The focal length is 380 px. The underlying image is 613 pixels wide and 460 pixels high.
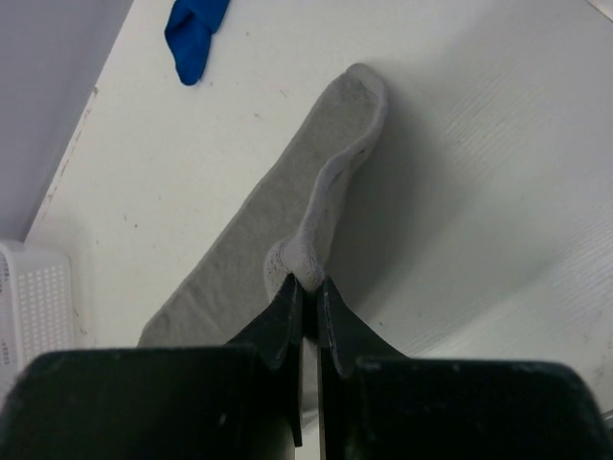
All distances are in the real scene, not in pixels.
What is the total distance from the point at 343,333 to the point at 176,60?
0.464m

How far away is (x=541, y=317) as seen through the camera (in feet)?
1.053

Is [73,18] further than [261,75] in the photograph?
Yes

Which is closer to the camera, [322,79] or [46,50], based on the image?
[322,79]

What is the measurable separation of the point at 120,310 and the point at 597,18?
691 mm

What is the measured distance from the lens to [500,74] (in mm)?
311

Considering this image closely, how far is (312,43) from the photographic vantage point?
0.389 m

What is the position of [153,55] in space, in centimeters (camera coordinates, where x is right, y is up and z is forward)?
(-21.6, 24.3, 50.2)

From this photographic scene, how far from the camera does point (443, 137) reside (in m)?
0.340

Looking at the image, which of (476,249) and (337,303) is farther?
(476,249)

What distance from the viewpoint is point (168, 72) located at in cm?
49.3

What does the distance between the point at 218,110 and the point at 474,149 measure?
30.0cm

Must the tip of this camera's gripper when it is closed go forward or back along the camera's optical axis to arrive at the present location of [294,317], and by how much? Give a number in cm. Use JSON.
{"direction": "back", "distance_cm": 5.2}

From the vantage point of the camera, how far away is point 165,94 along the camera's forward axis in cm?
50.2

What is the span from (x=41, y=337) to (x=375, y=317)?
0.567m

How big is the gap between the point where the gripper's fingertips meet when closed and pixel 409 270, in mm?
243

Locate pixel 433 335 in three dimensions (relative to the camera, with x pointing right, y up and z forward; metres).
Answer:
(0.117, -0.098, 0.369)

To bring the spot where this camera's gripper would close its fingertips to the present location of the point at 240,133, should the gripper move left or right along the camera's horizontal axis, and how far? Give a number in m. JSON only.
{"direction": "left", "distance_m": 0.086}

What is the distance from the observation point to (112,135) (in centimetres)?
56.7

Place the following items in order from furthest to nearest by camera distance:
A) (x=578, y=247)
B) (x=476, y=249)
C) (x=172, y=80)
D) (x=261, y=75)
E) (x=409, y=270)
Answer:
(x=172, y=80), (x=261, y=75), (x=409, y=270), (x=476, y=249), (x=578, y=247)

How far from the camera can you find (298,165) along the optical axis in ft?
1.349

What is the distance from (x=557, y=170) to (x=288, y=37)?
0.293 metres

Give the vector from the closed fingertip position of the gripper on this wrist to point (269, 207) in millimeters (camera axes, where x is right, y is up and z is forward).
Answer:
(-50, 51, 288)

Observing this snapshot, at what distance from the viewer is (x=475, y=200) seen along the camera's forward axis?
0.334 m

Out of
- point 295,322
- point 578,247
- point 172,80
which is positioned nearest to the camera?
point 295,322

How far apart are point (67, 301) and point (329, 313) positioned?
0.730 metres

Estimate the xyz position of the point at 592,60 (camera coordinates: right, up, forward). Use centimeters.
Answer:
(21.0, 13.2, 28.1)
